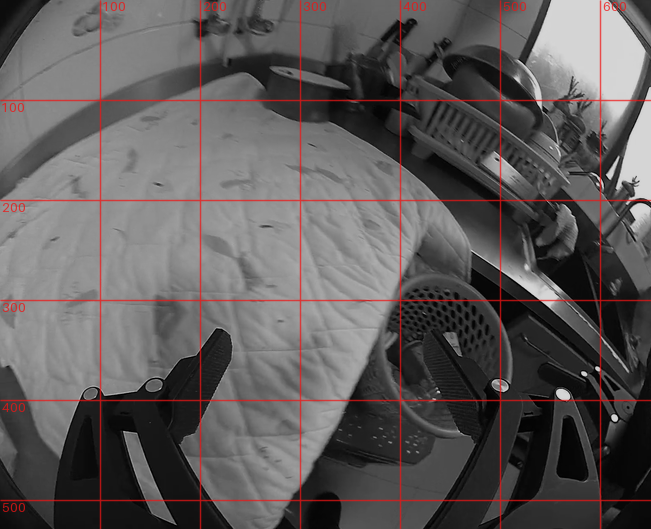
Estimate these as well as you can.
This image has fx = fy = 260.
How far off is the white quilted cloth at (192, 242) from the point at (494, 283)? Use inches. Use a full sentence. A string stretched from the point at (494, 283) to the white quilted cloth at (192, 242) would measure 18.9 in.
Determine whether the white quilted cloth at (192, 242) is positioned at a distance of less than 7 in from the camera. no
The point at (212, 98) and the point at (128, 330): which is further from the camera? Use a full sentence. Comparing how far the point at (212, 98) and the point at (128, 330) are from the camera, the farther is the point at (212, 98).
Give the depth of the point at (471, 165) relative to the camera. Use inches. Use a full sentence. Along the camera's viewing axis, the point at (471, 165) is 18.2 in out.
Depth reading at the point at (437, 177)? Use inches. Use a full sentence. The distance between the lens and the point at (437, 177) is 19.5 in.
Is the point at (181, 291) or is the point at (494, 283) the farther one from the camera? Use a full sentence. Given the point at (181, 291) and the point at (494, 283), the farther one from the lens is the point at (494, 283).
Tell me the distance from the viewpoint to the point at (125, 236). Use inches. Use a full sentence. The camera depth at the point at (125, 236) is 9.3 in.
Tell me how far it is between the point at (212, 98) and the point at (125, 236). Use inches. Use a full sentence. The actual distance between the point at (212, 98) and the point at (125, 236) is close to 15.3 in.
